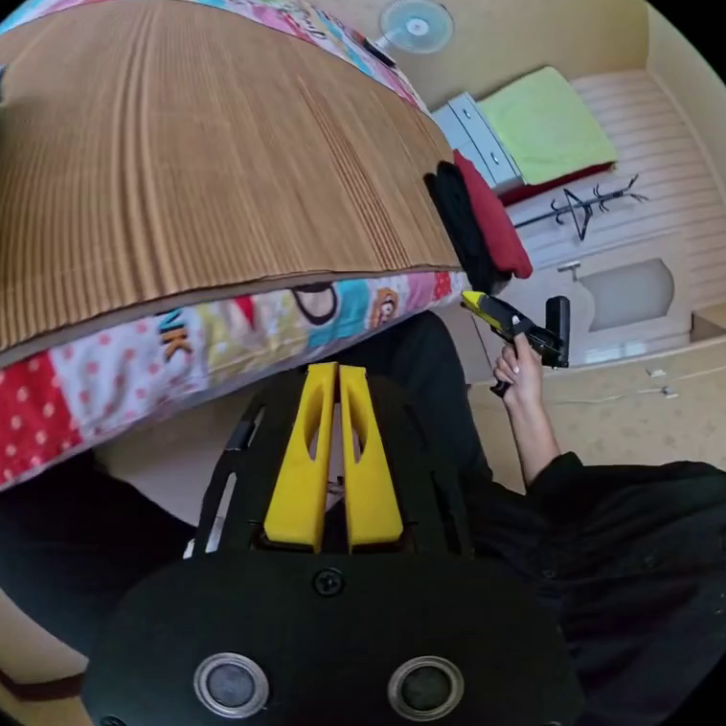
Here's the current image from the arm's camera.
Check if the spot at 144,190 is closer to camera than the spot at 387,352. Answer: yes
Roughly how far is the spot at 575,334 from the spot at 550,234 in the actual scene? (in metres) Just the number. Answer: 0.934
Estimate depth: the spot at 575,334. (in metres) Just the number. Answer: 2.069
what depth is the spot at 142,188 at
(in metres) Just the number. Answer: 0.164
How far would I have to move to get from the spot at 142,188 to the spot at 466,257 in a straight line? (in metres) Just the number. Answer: 0.758
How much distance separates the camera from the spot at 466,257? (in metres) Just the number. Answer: 0.718
